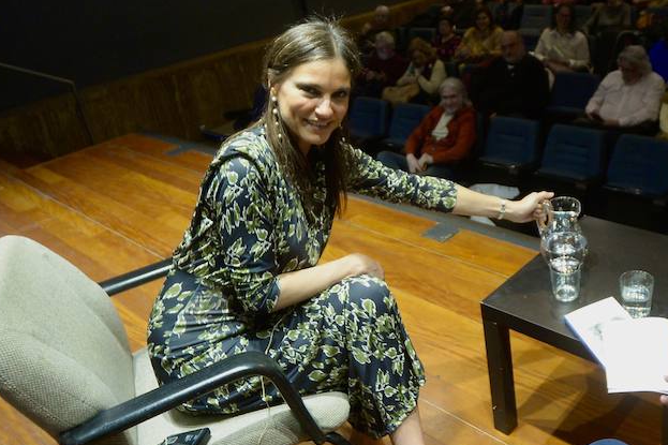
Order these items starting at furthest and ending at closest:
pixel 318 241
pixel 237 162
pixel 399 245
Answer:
pixel 399 245, pixel 318 241, pixel 237 162

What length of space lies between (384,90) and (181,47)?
3170 mm

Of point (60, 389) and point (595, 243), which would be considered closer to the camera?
point (60, 389)

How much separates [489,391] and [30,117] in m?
5.87

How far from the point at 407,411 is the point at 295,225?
0.51m

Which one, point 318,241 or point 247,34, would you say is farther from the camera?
point 247,34

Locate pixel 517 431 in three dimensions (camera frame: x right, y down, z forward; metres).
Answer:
(0.56, 0.63, 1.79)

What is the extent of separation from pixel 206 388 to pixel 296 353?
0.24 m

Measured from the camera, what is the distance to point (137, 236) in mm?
3540

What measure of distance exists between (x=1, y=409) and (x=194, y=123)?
17.5ft

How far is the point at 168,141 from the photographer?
16.5 feet

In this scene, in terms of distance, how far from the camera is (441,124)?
3.81 m

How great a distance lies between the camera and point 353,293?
1381 mm

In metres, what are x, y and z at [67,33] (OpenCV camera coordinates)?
(-2.60, -1.94, 6.64)

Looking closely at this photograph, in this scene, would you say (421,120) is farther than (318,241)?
Yes

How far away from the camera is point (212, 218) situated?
4.50ft

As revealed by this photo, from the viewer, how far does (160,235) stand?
3.50 metres

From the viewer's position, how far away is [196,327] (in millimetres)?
1439

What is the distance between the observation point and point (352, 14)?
8.62 meters

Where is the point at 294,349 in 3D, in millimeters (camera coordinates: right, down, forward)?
(-71, 273, 1397)

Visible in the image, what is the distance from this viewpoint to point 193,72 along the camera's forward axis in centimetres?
732

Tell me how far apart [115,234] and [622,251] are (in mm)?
2803

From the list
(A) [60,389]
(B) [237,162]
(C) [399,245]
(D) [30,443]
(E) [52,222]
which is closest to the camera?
(A) [60,389]
